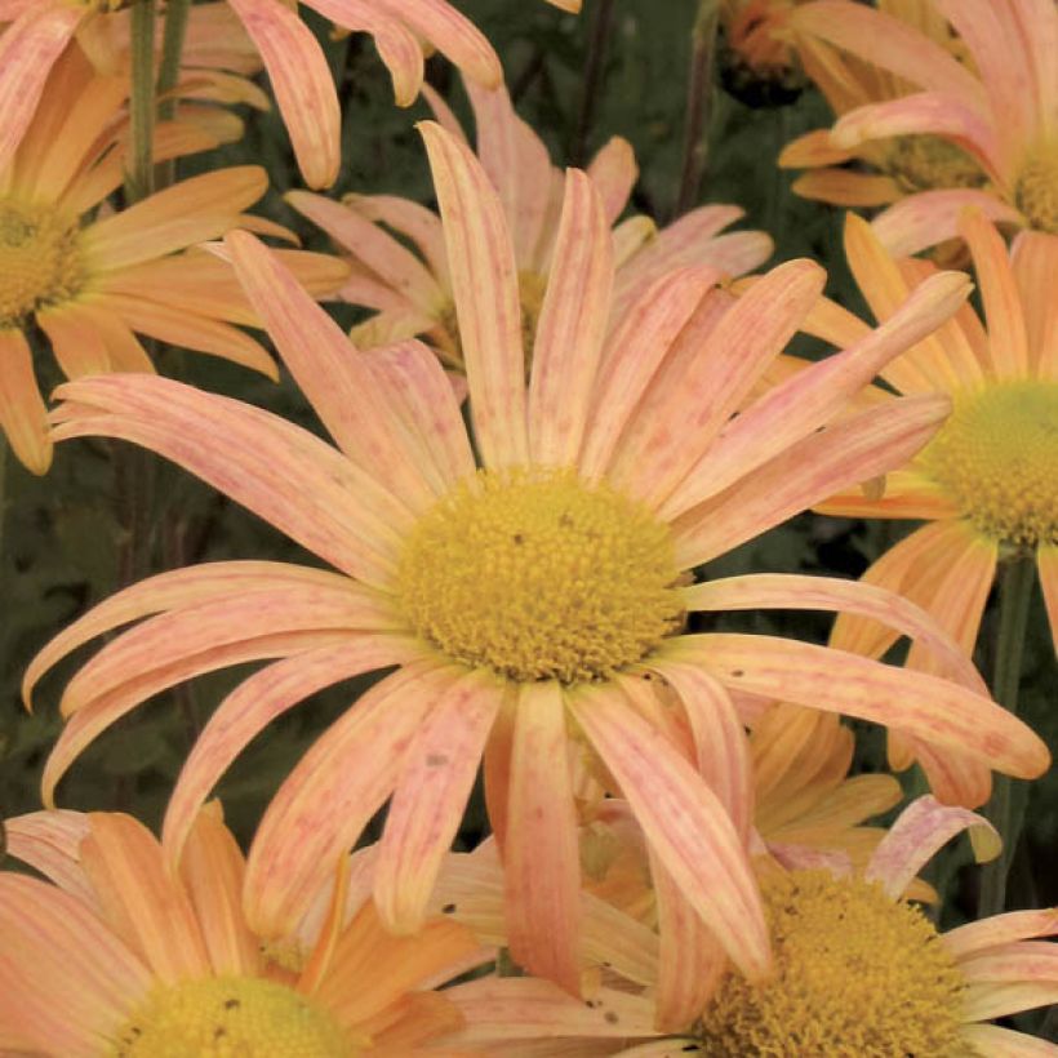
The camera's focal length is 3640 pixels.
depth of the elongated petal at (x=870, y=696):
9 inches
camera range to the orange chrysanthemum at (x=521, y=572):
10 inches
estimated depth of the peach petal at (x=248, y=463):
10 inches
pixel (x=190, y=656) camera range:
9 inches
